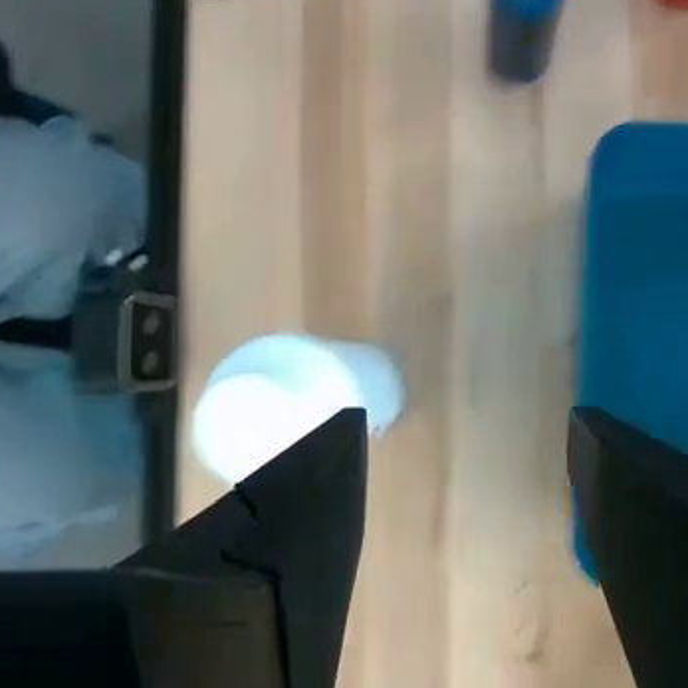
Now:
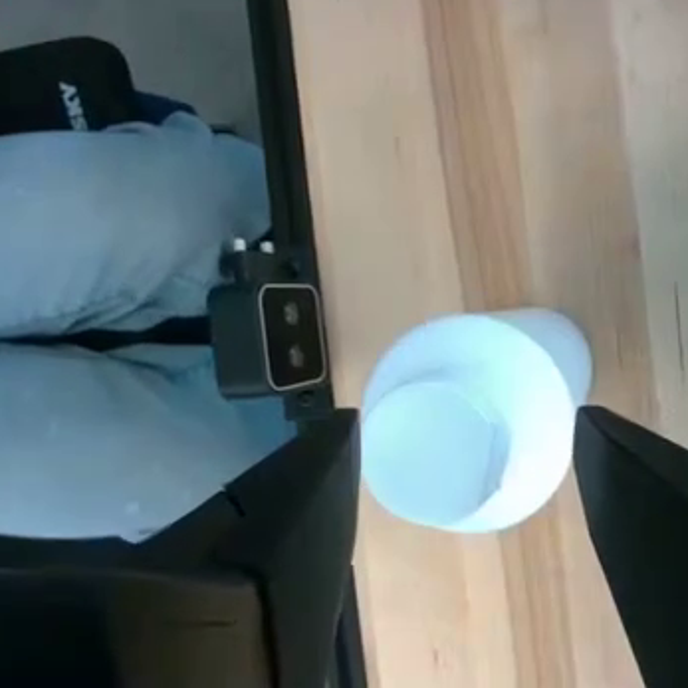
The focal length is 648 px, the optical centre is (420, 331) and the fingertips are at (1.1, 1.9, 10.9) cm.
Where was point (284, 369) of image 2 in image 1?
[140, 371]
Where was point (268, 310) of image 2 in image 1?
[134, 318]
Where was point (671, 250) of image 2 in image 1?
[475, 310]
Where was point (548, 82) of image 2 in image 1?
[395, 161]
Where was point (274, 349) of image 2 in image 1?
[135, 353]
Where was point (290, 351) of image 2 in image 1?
[146, 357]
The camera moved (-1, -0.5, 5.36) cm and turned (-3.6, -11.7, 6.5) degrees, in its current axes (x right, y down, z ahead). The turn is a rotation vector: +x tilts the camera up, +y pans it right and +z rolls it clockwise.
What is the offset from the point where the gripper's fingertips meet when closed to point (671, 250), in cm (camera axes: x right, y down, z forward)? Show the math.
Same point in image 1: (475, 310)
Lens distortion: small
Corrected for the turn = (475, 310) rotated by (3.6, 11.7, -6.5) degrees = (608, 253)
Shift in x = 608 - 671 = -63 px
Pixels from centre = 608 - 420 = 188 px
Depth = (focal length * move right - pixels from centre * move ahead) / shift = (648 * (-1) - 188 * 5.36) / (-63) = (-648 - 1007.68) / (-63) = -1655.68 / (-63) = 26.3 cm
Right of the camera = (x - centre x) * depth / focal length = (671 - 420) * 26.3 / 648 = 10.2 cm
Down from the camera = (y - centre y) * depth / focal length = (250 - 331) * 26.3 / 648 = -3.3 cm
Offset = (right, down, depth) - fingertips = (10.2, -3.3, 26.3) - (1.1, 1.9, 10.9) = (9.1, -5.2, 15.4) cm
Between the fingers? no
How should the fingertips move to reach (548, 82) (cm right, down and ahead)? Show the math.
Same point in image 1: (395, 161)
Lens distortion: small
Corrected for the turn = (395, 161) rotated by (3.6, 11.7, -6.5) degrees = (507, 111)
Shift in x = 507 - 548 = -41 px
Pixels from centre = 507 - 420 = 87 px
Depth = (focal length * move right - pixels from centre * move ahead) / shift = (648 * (-1) - 87 * 5.36) / (-41) = (-648 - 466.32) / (-41) = -1114.32 / (-41) = 27.2 cm
Right of the camera = (x - centre x) * depth / focal length = (548 - 420) * 27.2 / 648 = 5.4 cm
Down from the camera = (y - centre y) * depth / focal length = (82 - 331) * 27.2 / 648 = -10.5 cm
Offset = (right, down, depth) - fingertips = (5.4, -10.5, 27.2) - (1.1, 1.9, 10.9) = (4.3, -12.4, 16.3) cm
Between the fingers? no
